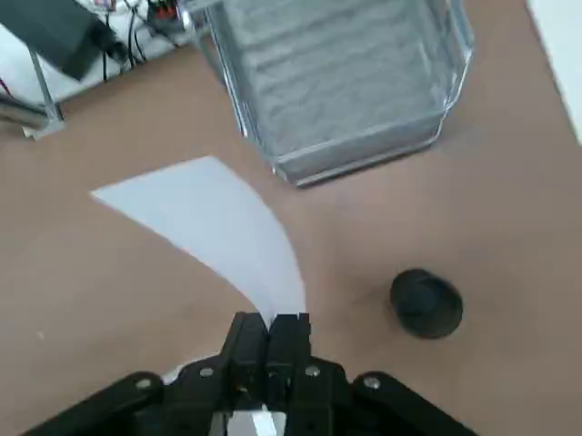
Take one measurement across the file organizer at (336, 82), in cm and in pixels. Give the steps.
True span ~ 27.4 cm
Opposite edges: (228, 93), (460, 93)
Span in the image = 460 - 228 = 232 px
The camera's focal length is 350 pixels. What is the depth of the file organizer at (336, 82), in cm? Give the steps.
Distance = focal length * true span / span in the image = 350 * 27.4 / 232 = 41.3 cm
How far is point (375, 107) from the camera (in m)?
0.436
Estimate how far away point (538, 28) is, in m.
0.542
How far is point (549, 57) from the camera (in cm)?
54.0
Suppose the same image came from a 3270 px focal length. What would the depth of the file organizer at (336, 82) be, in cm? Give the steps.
Distance = focal length * true span / span in the image = 3270 * 27.4 / 232 = 386.2 cm
